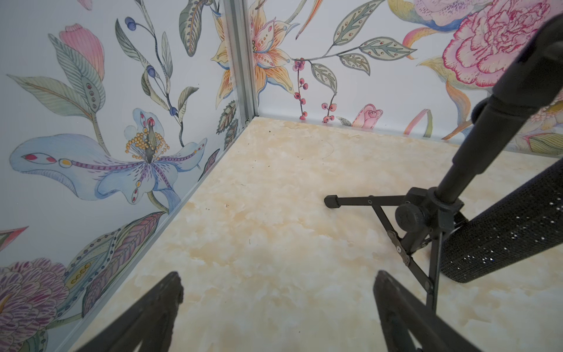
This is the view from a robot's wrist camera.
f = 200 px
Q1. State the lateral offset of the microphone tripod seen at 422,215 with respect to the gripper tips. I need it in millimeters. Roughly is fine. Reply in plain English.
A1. Estimate: 113 mm to the right.

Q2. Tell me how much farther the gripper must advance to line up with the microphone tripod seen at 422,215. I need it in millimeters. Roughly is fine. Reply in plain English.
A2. It's 61 mm.

